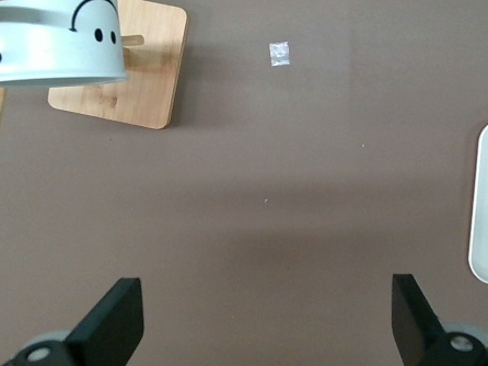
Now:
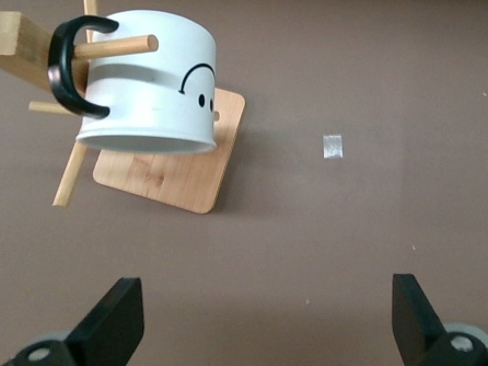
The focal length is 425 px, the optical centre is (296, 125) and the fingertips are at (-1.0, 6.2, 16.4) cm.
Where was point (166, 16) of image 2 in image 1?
out of view
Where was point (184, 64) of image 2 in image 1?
out of view
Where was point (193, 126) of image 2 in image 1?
[93, 62]
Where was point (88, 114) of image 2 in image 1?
out of view
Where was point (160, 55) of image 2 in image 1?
out of view
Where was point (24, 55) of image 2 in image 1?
out of view
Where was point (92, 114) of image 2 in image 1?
out of view
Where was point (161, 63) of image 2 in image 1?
[44, 1]
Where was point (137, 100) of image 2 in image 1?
[27, 43]
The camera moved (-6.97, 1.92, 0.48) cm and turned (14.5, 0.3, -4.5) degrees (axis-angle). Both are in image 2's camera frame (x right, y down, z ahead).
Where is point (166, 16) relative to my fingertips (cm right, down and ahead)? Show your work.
Same point in image 1: out of view, so can't triangulate
Depth by eye ≈ 28.6 cm
Right of the camera = (x - centre x) × depth / focal length = (166 - 296) × 28.6 / 425 = -8.7 cm
Down from the camera = (y - centre y) × depth / focal length = (16 - 125) × 28.6 / 425 = -7.3 cm
From the fingertips = (right, down, depth) - fingertips = (-8.7, -7.3, 28.6) - (-1.0, 6.2, 16.4) = (-7.7, -13.5, 12.2) cm
Between the fingers? no
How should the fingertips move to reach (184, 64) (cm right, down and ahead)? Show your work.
Same point in image 1: out of view, so can't triangulate
Depth by eye ≈ 28.5 cm
Right of the camera = (x - centre x) × depth / focal length = (184 - 296) × 28.5 / 425 = -7.5 cm
Down from the camera = (y - centre y) × depth / focal length = (64 - 125) × 28.5 / 425 = -4.1 cm
From the fingertips = (right, down, depth) - fingertips = (-7.5, -4.1, 28.5) - (-1.0, 6.2, 16.4) = (-6.5, -10.3, 12.1) cm
Between the fingers? no
